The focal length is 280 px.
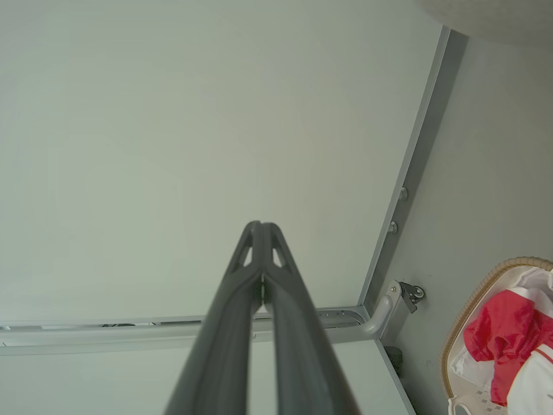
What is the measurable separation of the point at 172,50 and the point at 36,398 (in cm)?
81.9

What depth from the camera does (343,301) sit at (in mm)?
953

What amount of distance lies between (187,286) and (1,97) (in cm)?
61.5

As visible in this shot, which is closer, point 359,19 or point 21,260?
point 359,19

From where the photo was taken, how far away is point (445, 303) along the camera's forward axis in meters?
0.69

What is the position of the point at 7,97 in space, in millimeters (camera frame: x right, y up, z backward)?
(-521, 214, -485)

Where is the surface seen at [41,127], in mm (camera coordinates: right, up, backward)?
(-479, 163, -524)

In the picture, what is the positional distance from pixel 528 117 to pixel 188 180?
659mm

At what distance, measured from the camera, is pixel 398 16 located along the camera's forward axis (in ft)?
1.79

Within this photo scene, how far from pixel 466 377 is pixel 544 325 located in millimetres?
175

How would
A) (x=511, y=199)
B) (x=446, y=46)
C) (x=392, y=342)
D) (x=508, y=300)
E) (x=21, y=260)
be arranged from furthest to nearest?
(x=392, y=342) → (x=21, y=260) → (x=446, y=46) → (x=511, y=199) → (x=508, y=300)

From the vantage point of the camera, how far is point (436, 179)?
28.04 inches

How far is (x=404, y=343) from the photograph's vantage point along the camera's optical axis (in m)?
0.85

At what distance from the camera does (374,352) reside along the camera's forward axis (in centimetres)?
80.9

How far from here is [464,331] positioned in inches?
17.53

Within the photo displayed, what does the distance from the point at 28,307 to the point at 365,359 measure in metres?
0.98

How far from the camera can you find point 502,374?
1.244ft

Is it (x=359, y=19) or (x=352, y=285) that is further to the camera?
(x=352, y=285)

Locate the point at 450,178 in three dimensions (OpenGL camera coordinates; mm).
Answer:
(395, 66, -669)

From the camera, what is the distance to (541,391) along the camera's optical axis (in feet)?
1.04

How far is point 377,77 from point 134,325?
95.2 cm

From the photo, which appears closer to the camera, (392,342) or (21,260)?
(21,260)

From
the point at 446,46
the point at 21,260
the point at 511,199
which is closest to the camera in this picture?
the point at 511,199
